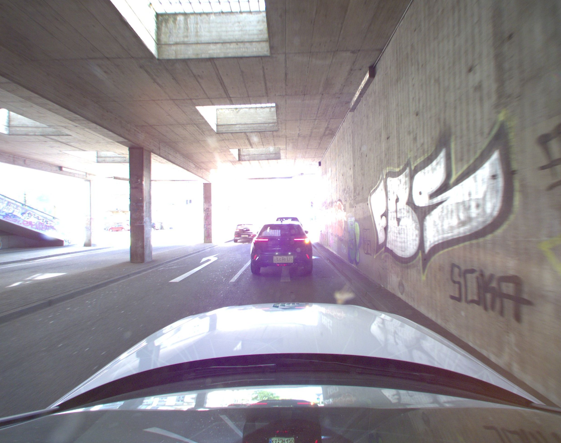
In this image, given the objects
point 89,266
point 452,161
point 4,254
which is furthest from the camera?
point 4,254

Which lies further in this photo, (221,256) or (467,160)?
(221,256)

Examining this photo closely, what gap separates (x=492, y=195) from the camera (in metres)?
2.12

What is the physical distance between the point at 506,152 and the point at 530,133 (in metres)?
0.21

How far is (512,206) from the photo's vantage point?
193cm

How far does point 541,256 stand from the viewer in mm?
1705

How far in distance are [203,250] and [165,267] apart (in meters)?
4.28

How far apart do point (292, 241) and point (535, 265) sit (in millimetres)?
4485

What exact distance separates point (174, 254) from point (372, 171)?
868 cm

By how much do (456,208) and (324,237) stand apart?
9.68m

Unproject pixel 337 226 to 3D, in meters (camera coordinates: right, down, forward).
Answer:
(2.35, 0.20, 9.00)

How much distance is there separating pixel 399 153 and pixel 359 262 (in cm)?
327

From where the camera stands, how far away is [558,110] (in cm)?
156

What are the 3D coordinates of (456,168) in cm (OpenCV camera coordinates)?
(211, -63, 257)

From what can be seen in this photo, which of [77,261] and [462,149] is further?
[77,261]

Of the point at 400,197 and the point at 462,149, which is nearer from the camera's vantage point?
the point at 462,149

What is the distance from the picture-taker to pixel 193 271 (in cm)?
687

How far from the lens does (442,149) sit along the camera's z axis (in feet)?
9.11

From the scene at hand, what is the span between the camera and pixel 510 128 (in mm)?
1909

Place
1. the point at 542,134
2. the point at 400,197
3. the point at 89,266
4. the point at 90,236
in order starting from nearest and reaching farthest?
the point at 542,134
the point at 400,197
the point at 89,266
the point at 90,236

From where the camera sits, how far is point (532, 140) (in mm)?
1741

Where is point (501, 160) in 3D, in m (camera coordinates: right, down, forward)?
(2.11, -0.58, 2.02)

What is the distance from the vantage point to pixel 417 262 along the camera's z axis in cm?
344
